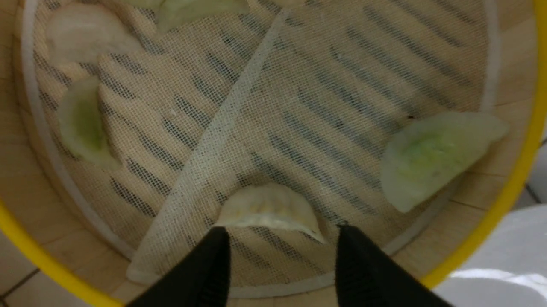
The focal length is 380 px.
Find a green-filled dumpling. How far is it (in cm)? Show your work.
Pixel: (431, 157)
Endpoints: (382, 188), (483, 112)
Size in pixels = √((483 - 382)² + (188 - 112)²) = 126 px
Physical size ≈ 5.6 cm
Distance = focal length · physical size / size in pixels = 380 · 5.6 / 126 = 16.9 cm
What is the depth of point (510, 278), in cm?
20.9
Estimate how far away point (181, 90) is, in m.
0.18
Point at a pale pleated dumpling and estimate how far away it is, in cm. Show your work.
Pixel: (271, 207)
Endpoints: (225, 201), (315, 216)
Size in pixels = √((315 - 225)² + (216 - 201)²) = 91 px
Physical size ≈ 4.4 cm
Distance = focal length · physical size / size in pixels = 380 · 4.4 / 91 = 18.4 cm
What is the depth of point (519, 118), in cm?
16.3
